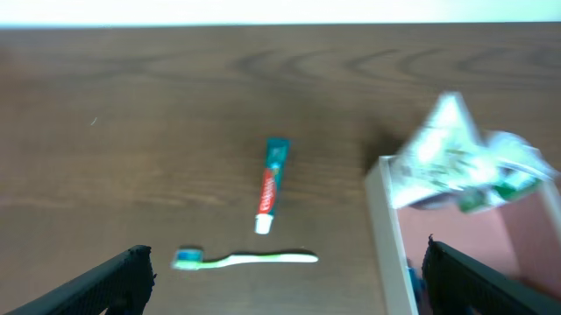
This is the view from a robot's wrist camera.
In gripper-forward terms, how far away is the toothpaste tube at (x=277, y=143) from the tips?
A: 70.0 cm
B: 101.0 cm
C: 33.7 cm
D: 48.5 cm
-> C
Compared with the jaws, is the toothbrush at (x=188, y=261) on the left or the right?
A: right
B: left
-> B
Advance the TCP 44 cm along its approach direction: would it remain short of the toothbrush?
A: No
B: Yes
-> A
Find the left/right offset of the toothpaste tube at (x=277, y=143) relative to the tips of the gripper.
-> Left by 0.9 cm.
